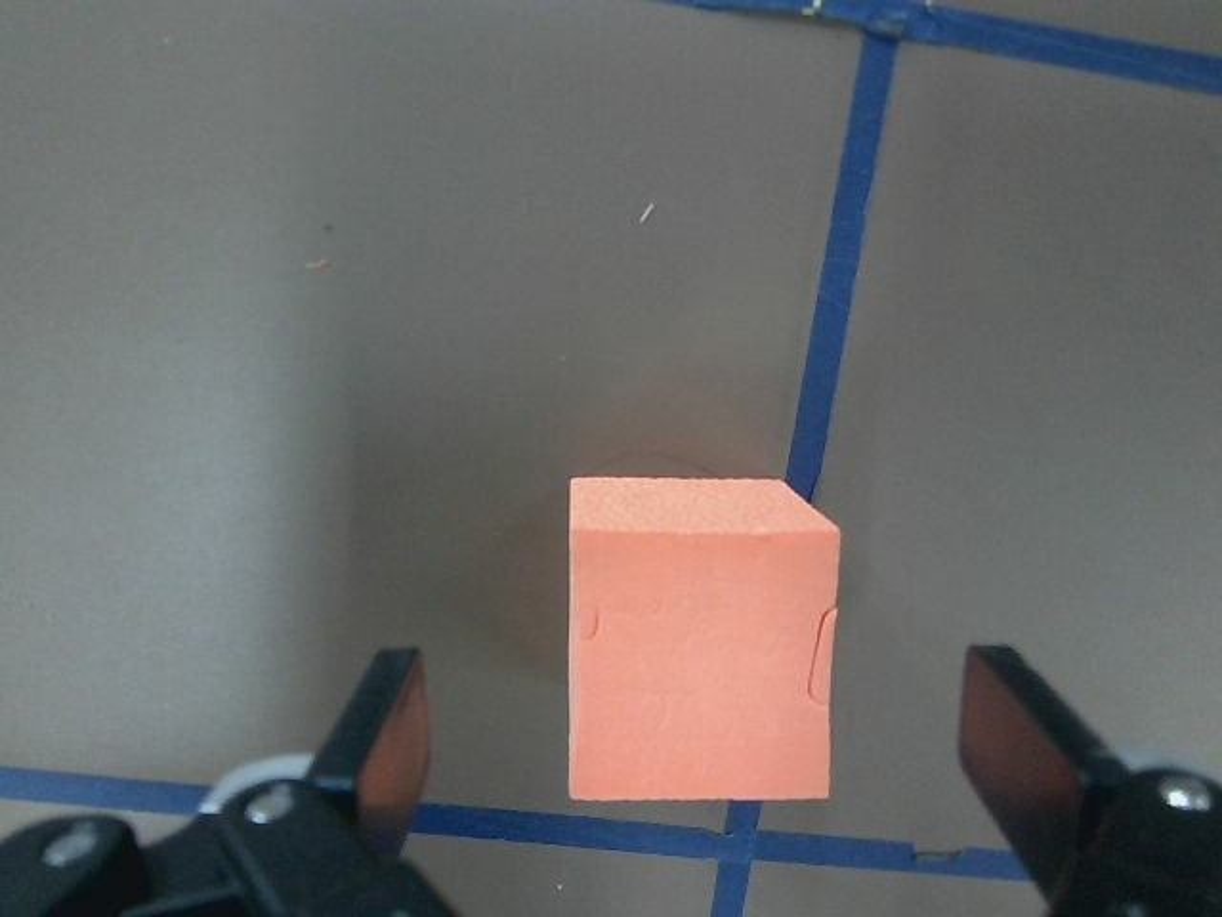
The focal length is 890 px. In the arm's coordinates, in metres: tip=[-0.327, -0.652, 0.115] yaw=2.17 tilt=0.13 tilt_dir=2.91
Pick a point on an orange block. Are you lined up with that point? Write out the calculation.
Orange block: at (701, 600)
Where the gripper would land: (666, 612)
Error right in the picture ≈ 0.008 m
Error up in the picture ≈ 0.002 m
Picture right, in the arm's axes = (cos(yaw), sin(yaw)) = (cos(2.17), sin(2.17)) = (-0.564, 0.826)
Picture up, in the arm's axes = (-sin(yaw), cos(yaw)) = (-0.826, -0.564)
Move = error right * picture right + error up * picture up = 0.008 * (-0.564, 0.826) + 0.002 * (-0.826, -0.564) = (-0.006, 0.005) m
New position = tip + move = (-0.327, -0.652) + (-0.006, 0.005) = (-0.333, -0.647) m
Distance to move = sqrt((-0.006)^2 + 0.005^2) = 0.008 m
Lined up (within 0.02 m)? 0.008 < 0.02, so yes
